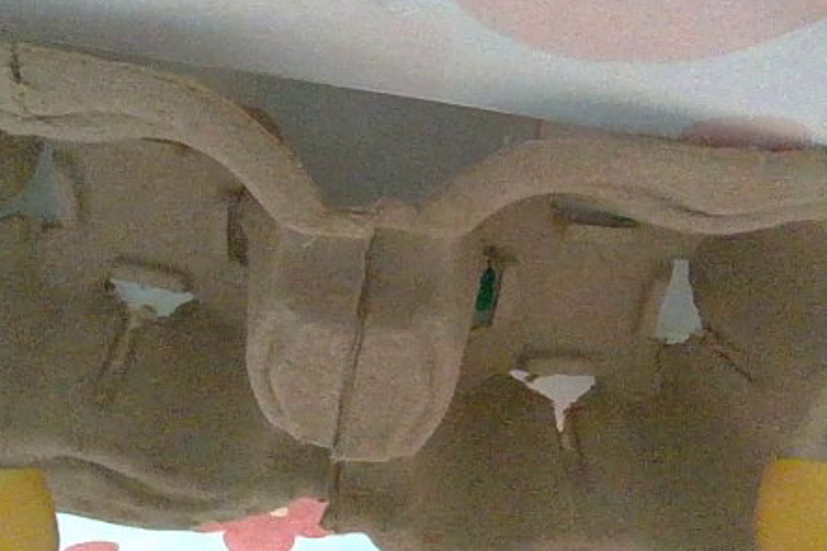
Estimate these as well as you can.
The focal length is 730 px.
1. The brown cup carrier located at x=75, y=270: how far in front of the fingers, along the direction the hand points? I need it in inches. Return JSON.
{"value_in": 3.5}
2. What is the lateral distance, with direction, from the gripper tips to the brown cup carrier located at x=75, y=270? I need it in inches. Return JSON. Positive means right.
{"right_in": -3.2}
